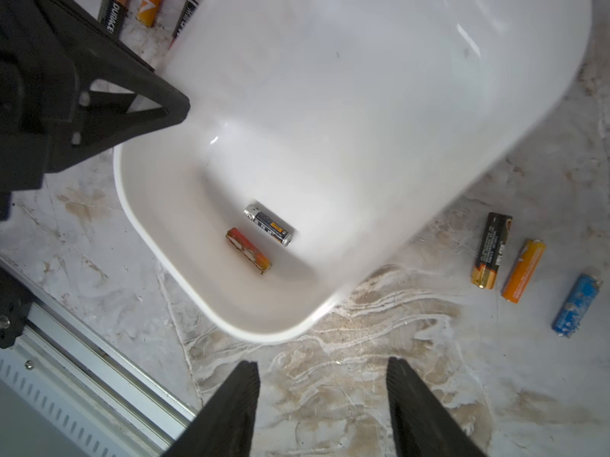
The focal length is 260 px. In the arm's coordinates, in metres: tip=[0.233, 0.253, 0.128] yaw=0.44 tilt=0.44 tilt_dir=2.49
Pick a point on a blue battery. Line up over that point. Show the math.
Blue battery: pixel (577, 305)
Where the gripper would land: (355, 282)
Offset right in the picture: about 0.149 m
Offset up in the picture: about -0.003 m
Picture right, in the arm's axes = (cos(yaw), sin(yaw)) = (cos(0.44), sin(0.44)) = (0.905, 0.426)
Picture up, in the arm's axes = (-sin(yaw), cos(yaw)) = (-0.426, 0.905)
Move = offset right * picture right + offset up * picture up = 0.149 * (0.905, 0.426) + (-0.003) * (-0.426, 0.905) = (0.136, 0.061) m
Target = tip + move = (0.233, 0.253) + (0.136, 0.061) = (0.369, 0.314) m
Distance to move = sqrt(0.136^2 + 0.061^2) = 0.149 m
Lined up to begin with (within 0.02 m)? 0.149 >= 0.02, so no
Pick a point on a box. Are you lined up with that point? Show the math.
Box: pixel (152, 237)
Where the gripper would land: (355, 282)
Offset right in the picture: about -0.119 m
Offset up in the picture: about 0.038 m
Picture right, in the arm's axes = (cos(yaw), sin(yaw)) = (cos(0.44), sin(0.44)) = (0.905, 0.426)
Picture up, in the arm's axes = (-sin(yaw), cos(yaw)) = (-0.426, 0.905)
Move = offset right * picture right + offset up * picture up = -0.119 * (0.905, 0.426) + 0.038 * (-0.426, 0.905) = (-0.124, -0.016) m
Target = tip + move = (0.233, 0.253) + (-0.124, -0.016) = (0.109, 0.237) m
Distance to move = sqrt((-0.124)^2 + (-0.016)^2) = 0.125 m
Lined up (within 0.02 m)? 0.125 >= 0.02, so no
